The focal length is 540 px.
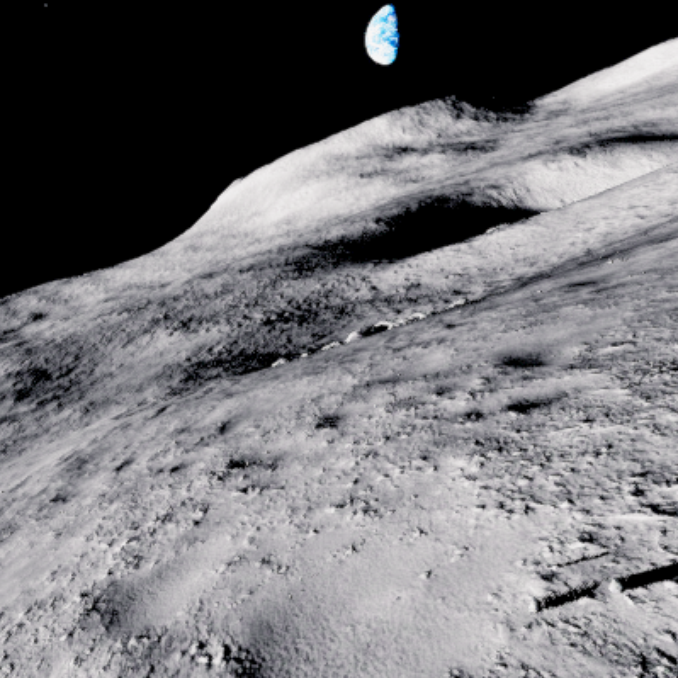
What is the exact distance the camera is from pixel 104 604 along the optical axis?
3.42 metres

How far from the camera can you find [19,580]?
15.3 ft

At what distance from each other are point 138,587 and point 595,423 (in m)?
3.01

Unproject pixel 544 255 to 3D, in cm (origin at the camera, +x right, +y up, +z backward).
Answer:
(1427, 587, -4091)

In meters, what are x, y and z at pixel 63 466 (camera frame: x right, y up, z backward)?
(-5.70, -2.64, -10.55)

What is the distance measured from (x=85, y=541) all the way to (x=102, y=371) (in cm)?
5424

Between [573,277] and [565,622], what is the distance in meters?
9.07

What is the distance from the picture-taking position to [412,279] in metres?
53.2

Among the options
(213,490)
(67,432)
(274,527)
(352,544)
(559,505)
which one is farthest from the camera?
(67,432)

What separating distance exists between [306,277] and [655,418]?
238 feet

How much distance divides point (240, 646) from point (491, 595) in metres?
1.13

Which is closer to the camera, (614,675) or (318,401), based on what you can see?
(614,675)

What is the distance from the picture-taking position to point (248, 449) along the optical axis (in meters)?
5.91

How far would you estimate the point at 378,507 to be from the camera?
3.32m

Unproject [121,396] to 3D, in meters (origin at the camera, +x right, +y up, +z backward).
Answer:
(-15.49, -4.14, -36.74)

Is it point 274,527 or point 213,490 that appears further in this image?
point 213,490

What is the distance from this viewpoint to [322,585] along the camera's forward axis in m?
2.67

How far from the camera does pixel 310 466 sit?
457 centimetres

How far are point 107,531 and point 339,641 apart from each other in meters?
3.67

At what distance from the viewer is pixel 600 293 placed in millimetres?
7263

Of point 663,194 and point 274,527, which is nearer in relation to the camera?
point 274,527

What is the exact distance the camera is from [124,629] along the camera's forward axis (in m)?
2.97

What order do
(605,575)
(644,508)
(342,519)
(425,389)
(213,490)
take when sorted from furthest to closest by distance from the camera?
1. (425,389)
2. (213,490)
3. (342,519)
4. (644,508)
5. (605,575)
